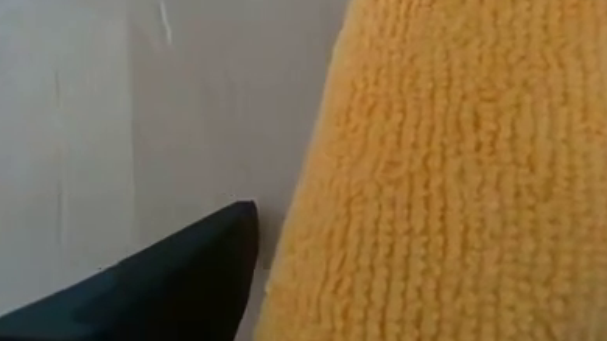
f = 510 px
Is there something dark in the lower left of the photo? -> Yes, there is a dark, pointed shape in the lower left.
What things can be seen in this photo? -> A fuzzy ribbed cloth, a dark pointed piece that is probably a gripper finger, and a plain greyish surface are in view.
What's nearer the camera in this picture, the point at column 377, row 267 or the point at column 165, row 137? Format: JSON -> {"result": "point at column 377, row 267"}
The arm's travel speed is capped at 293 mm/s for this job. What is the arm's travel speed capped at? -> 293 mm/s
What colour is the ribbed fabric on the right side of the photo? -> The ribbed fabric is yellow-orange.
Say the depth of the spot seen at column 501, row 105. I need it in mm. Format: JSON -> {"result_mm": 69}
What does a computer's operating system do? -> It manages the computer's hardware and lets other programs run on it.
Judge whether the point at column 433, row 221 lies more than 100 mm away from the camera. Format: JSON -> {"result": false}
